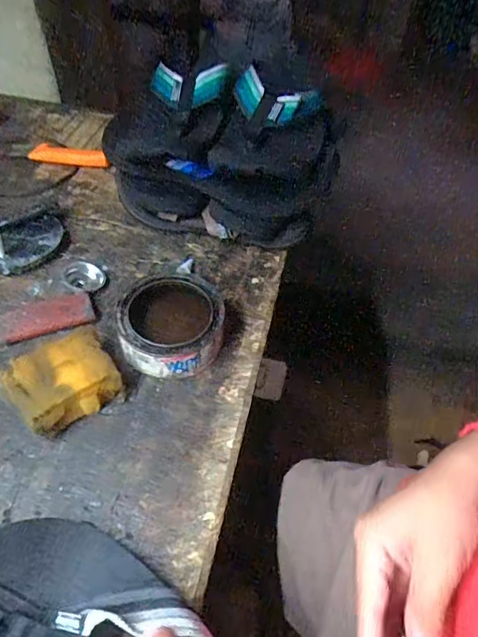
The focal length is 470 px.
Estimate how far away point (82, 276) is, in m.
0.530
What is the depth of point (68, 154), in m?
0.654
